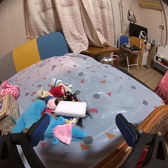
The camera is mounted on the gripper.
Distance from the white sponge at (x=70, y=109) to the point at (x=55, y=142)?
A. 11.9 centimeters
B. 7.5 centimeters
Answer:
A
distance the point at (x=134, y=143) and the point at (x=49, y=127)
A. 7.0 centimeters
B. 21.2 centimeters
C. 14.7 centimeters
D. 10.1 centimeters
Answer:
B
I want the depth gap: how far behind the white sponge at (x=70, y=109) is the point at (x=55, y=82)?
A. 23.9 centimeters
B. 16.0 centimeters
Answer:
B
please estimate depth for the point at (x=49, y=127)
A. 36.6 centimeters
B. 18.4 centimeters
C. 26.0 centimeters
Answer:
B
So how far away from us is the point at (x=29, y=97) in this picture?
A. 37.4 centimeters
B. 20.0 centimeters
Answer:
A
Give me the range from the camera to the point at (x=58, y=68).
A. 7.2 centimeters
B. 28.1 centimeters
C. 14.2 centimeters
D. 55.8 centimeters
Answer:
D
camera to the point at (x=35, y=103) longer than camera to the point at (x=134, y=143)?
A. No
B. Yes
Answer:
B
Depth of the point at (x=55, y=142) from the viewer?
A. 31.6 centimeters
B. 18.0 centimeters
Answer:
B
